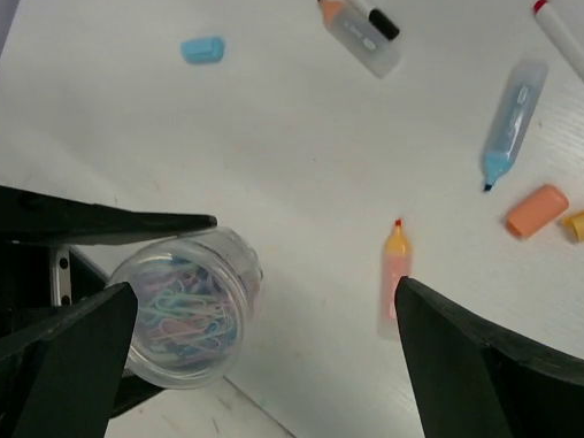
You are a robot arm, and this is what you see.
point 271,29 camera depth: 18 inches
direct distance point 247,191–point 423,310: 14 inches
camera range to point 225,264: 7 inches
